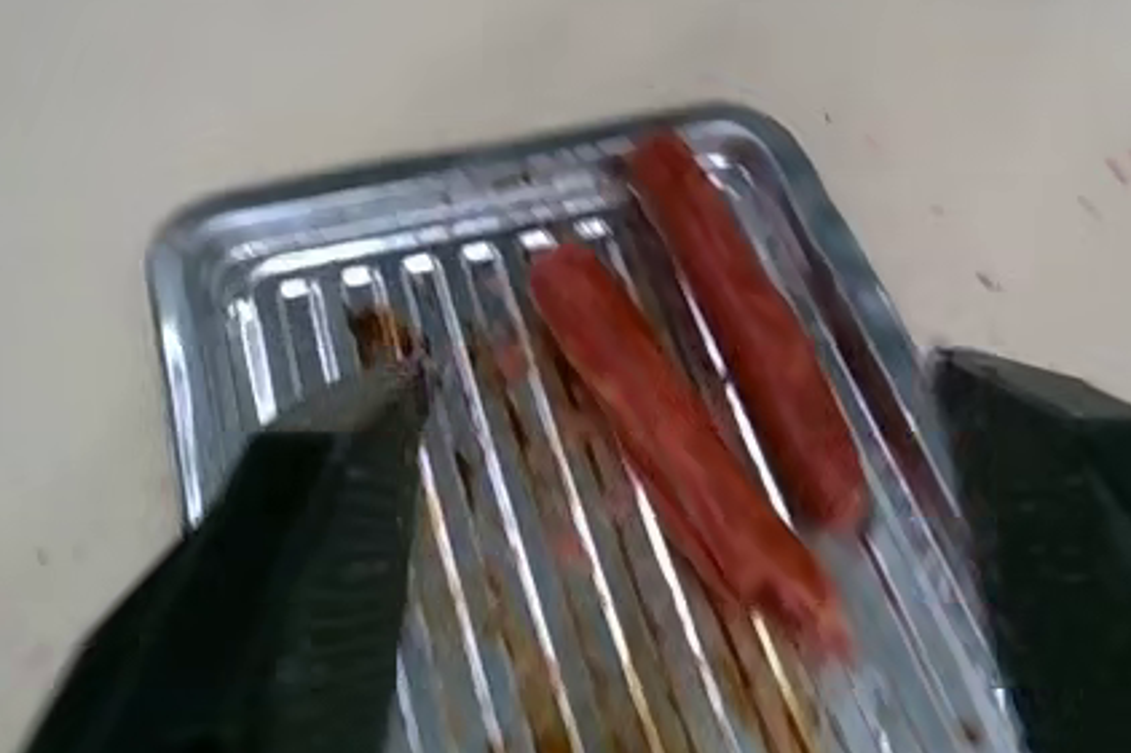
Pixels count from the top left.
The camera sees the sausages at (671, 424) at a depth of 18.5 cm.
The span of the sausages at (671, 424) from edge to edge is 1.6 cm.
